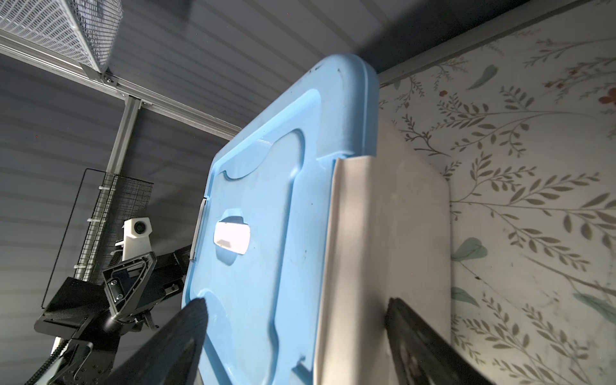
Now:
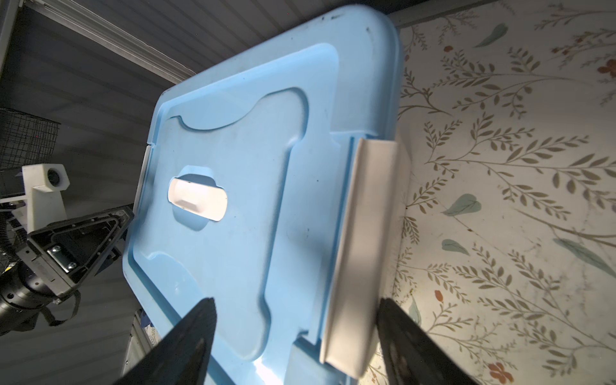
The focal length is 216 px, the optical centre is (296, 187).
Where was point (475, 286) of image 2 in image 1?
[489, 344]
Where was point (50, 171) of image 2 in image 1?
[137, 223]
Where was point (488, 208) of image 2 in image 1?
[494, 253]
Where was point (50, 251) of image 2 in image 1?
moved
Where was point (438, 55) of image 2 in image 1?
[434, 100]
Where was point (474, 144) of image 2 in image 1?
[474, 185]
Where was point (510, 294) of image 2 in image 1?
[529, 359]
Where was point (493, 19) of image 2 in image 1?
[482, 62]
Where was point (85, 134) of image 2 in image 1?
[170, 188]
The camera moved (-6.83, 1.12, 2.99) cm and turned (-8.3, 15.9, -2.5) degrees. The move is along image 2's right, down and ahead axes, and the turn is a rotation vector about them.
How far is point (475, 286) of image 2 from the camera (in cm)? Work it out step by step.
Match in image 1: (489, 344)
Lens distortion: small, but non-square pixels can throw off triangulation
Depth: about 19.9 cm
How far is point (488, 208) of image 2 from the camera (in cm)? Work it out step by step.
Match in image 1: (494, 253)
Lens distortion: small
Corrected for the turn = (494, 253) rotated by (8.3, -15.9, 2.5) degrees = (399, 217)
Parallax in x = 399 - 488 = -89 px
Pixels from centre = 399 - 296 = 103 px
Depth = (focal length * move right - pixels from centre * move ahead) / parallax = (216 * (-6.83) - 103 * 2.99) / (-89) = (-1475.28 - 307.97) / (-89) = -1783.25 / (-89) = 20.0 cm
